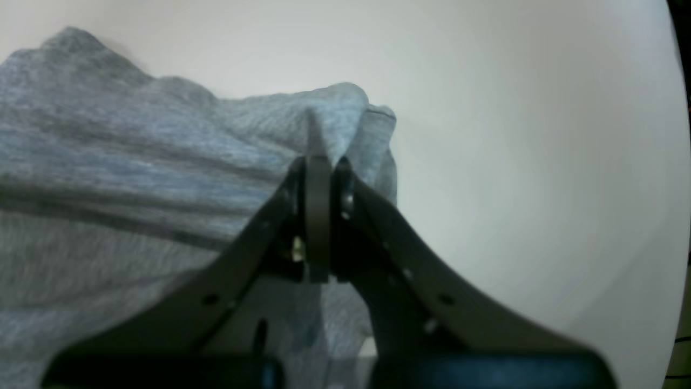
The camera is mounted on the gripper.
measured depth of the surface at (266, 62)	7 inches.
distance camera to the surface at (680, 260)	12 inches.
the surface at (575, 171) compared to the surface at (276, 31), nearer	The surface at (276, 31).
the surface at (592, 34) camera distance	11 inches.
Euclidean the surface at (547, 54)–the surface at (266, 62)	10 inches.
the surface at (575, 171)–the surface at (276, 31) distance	11 inches.
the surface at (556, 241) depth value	10 inches.
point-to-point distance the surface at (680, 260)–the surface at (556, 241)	7 inches.
